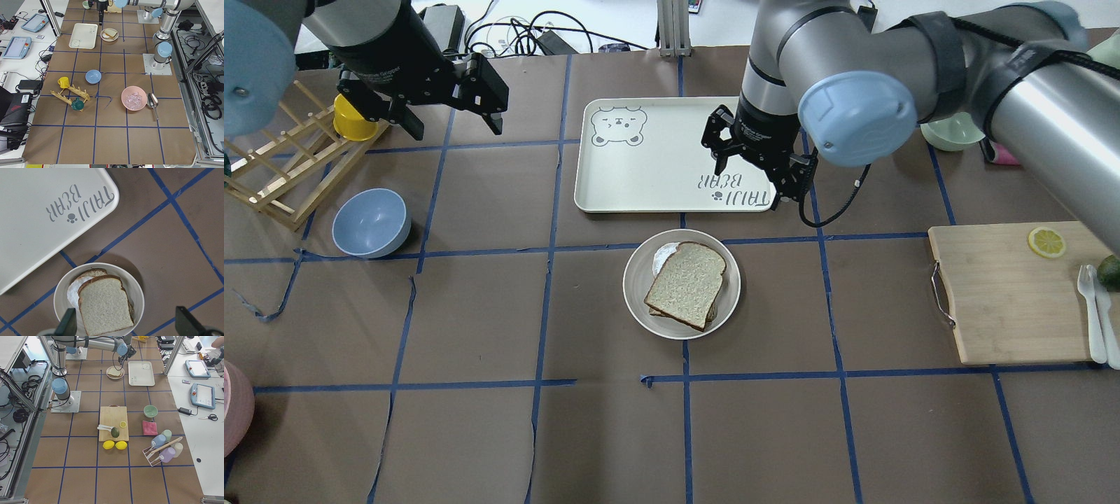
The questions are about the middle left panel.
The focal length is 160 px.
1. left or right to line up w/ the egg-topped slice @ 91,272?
Left
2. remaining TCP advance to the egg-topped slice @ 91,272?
Approx. 18.6 cm
